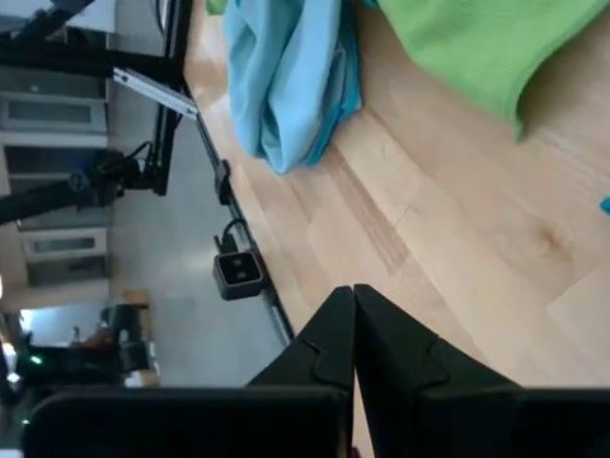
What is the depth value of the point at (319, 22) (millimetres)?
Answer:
274 millimetres.
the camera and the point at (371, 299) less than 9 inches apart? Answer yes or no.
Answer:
Yes.
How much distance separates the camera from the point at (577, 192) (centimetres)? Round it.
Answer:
18 centimetres.
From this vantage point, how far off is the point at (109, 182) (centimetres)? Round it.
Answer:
81 centimetres.
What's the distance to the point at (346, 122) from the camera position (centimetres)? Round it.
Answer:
32 centimetres.
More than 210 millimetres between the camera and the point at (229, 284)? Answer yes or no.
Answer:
Yes.
